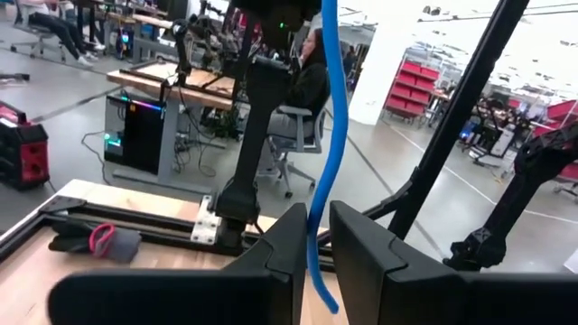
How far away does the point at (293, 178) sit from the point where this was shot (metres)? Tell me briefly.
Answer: I'd estimate 2.94m.
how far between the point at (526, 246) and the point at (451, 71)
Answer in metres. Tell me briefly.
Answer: roughly 3.33m
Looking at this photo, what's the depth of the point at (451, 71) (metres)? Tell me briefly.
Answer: Estimated at 5.15m.
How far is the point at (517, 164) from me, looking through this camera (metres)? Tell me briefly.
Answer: Roughly 0.64m from the viewpoint.
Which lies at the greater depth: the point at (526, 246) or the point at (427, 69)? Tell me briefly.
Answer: The point at (427, 69) lies farther out.
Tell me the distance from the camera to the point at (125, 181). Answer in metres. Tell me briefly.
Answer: I'd say 2.15m.
